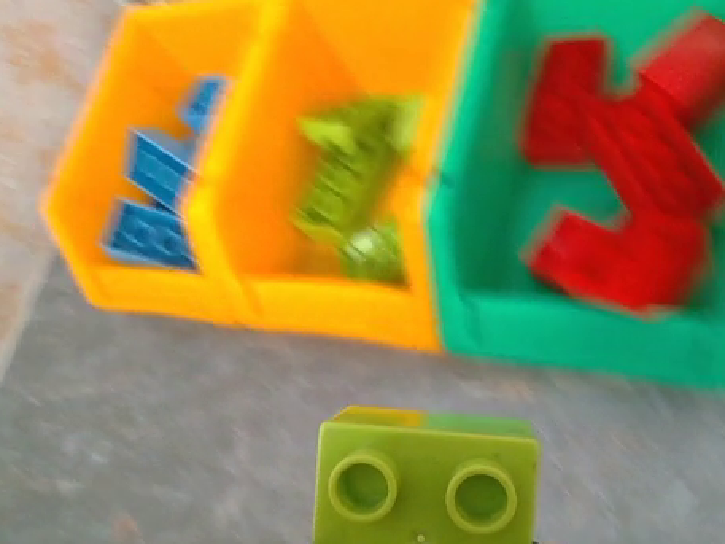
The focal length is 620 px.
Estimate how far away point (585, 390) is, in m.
0.275
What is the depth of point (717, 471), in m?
0.244
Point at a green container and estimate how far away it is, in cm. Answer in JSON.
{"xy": [492, 202], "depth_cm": 27.6}
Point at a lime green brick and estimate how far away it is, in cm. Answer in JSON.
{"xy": [425, 501], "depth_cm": 8.8}
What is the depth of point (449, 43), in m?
0.268
